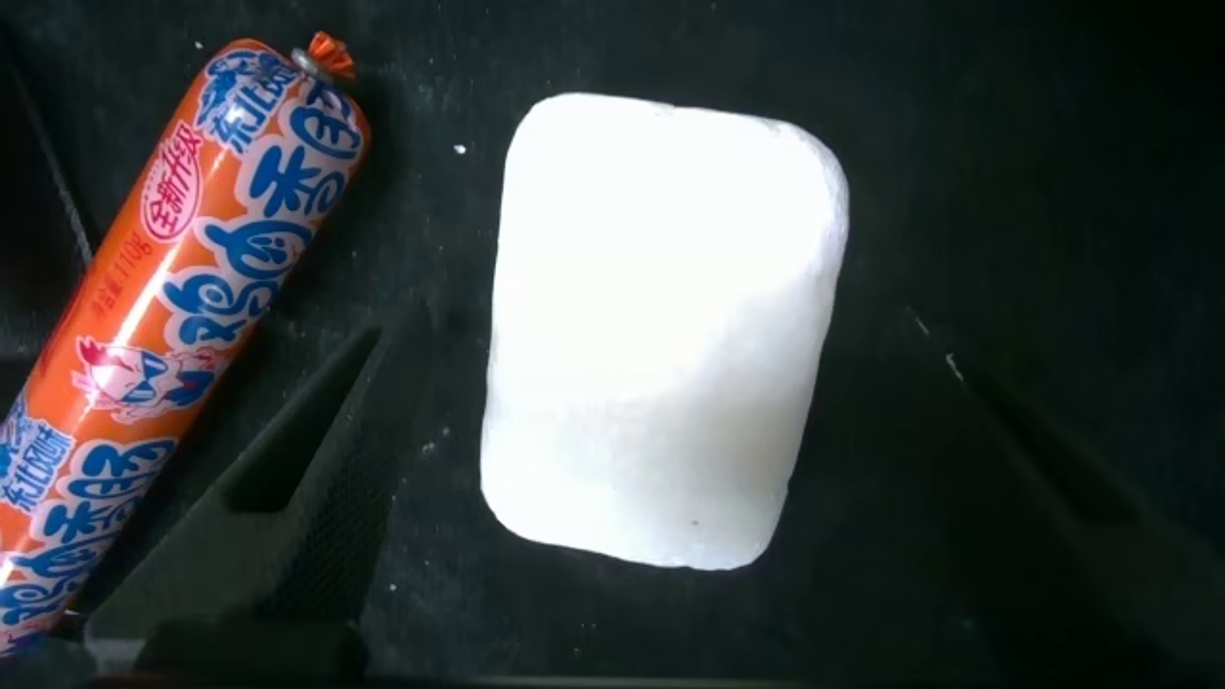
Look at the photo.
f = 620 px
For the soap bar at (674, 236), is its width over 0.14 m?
No.
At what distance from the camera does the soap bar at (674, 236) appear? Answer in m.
0.100 m from the camera.
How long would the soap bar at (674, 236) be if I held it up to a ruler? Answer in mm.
My estimate is 81 mm.
